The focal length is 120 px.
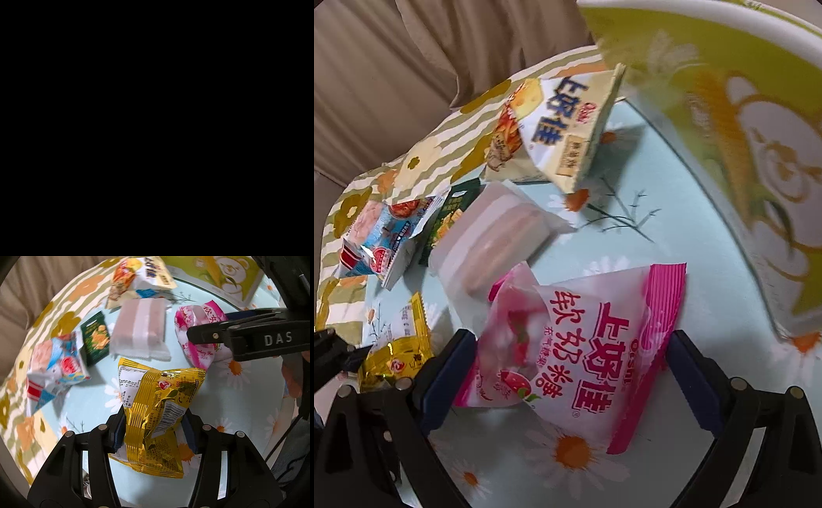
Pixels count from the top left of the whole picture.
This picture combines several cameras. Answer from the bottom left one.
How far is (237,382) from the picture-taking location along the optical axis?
13.9cm

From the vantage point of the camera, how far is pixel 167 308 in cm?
18.8

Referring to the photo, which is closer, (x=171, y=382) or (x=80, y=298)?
(x=171, y=382)

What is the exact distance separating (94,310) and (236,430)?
0.347 m

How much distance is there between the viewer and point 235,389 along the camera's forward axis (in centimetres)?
13.6

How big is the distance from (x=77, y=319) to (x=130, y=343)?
20.77 inches

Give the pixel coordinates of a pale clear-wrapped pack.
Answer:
(139, 324)

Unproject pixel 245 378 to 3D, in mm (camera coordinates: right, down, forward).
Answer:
(134, 5, 139)

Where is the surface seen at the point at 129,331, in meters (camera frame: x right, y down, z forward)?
(-0.035, -0.060, 0.154)

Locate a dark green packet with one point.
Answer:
(94,337)

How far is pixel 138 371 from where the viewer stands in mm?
101

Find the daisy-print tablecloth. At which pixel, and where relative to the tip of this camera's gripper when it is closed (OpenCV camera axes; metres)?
(242, 392), offset (0.124, -0.011, 0.003)

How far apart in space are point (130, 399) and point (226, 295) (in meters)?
0.259

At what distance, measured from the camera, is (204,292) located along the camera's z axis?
0.195 m

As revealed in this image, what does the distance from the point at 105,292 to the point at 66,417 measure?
648 millimetres

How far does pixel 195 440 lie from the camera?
2.69 inches

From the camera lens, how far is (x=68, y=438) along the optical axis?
58 mm

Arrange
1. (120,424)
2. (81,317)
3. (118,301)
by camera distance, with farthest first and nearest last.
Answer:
(81,317)
(118,301)
(120,424)

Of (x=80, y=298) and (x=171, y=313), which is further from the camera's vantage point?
(x=80, y=298)

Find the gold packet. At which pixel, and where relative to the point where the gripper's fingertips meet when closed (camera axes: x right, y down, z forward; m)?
(155, 407), offset (0.001, -0.011, -0.046)

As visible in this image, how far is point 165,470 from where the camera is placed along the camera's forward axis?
0.086 m
